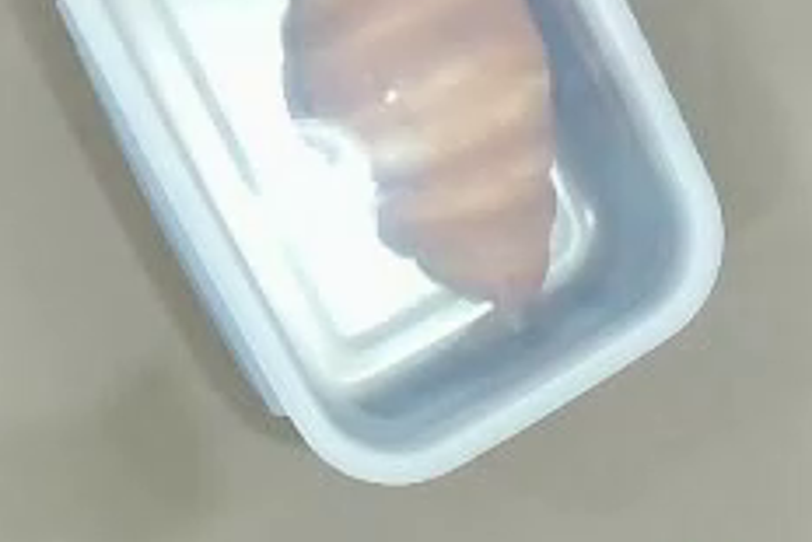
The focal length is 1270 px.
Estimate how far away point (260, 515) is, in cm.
38.3
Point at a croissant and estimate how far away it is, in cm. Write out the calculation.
Pixel: (414, 43)
Edge pixels: (343, 128), (524, 2)
Size in pixels = sqrt((524 - 343)^2 + (128 - 2)^2) = 221 px
Real size: about 6.3 cm
Distance = focal length * real size / size in pixels = 1270 * 6.3 / 221 = 36.2 cm
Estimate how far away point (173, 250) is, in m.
0.375
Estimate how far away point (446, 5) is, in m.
0.340
